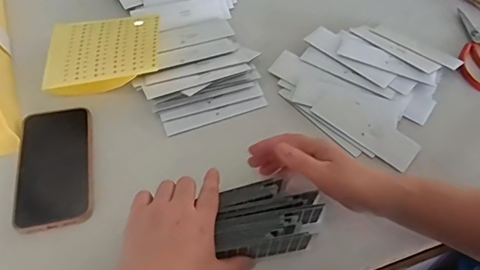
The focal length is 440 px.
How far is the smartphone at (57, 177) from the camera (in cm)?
49.9
